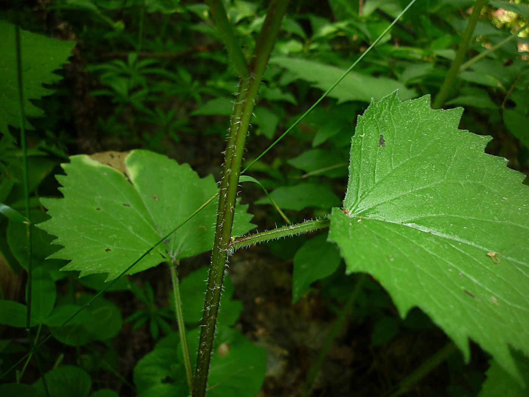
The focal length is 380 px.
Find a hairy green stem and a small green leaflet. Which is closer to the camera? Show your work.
Hairy green stem: at (181, 325), depth ≈ 17.8 cm
Small green leaflet: at (132, 213), depth ≈ 20.5 cm
Depths: 17.8 < 20.5
Closer: hairy green stem
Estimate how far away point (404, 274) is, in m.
0.124
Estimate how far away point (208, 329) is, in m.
0.159
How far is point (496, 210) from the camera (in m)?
0.147
